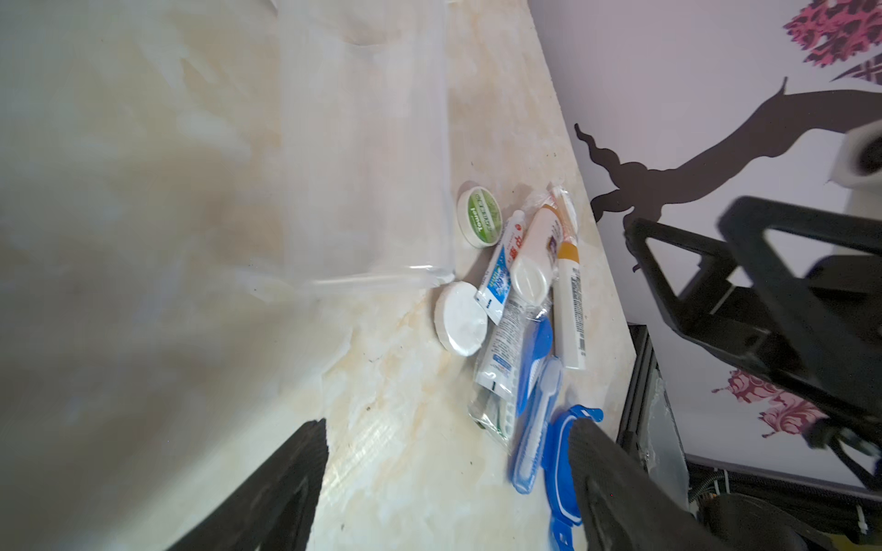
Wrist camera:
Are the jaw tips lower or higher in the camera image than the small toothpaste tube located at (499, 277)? lower
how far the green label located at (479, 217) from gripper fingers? about 18.1 cm
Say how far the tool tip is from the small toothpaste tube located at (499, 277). about 15.3 cm
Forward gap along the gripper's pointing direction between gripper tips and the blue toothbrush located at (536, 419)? about 10.7 cm
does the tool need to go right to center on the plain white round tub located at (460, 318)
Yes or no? yes
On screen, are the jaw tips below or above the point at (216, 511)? above
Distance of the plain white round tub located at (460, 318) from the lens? about 20.6 cm
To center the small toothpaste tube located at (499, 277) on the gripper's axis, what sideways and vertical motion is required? 4.2 cm to the right; 2.7 cm down
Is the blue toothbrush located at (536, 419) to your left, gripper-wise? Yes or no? no
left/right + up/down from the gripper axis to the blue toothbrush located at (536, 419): 7.5 cm to the right; 13.0 cm down
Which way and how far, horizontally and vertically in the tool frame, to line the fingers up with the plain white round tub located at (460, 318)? 1.1 cm to the right; 3.5 cm down
